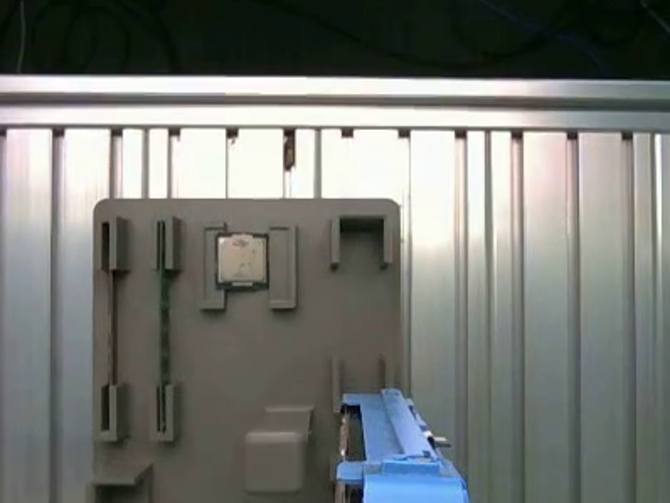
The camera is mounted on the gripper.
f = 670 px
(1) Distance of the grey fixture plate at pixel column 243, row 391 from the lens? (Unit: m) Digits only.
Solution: 0.447
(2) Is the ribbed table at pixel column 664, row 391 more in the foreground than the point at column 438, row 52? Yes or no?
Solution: yes
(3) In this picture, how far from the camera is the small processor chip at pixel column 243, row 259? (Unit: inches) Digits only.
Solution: 17.6
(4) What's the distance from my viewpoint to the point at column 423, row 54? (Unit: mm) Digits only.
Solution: 1348
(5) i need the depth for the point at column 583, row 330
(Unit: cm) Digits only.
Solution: 46.1
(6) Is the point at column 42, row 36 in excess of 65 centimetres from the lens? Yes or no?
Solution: yes
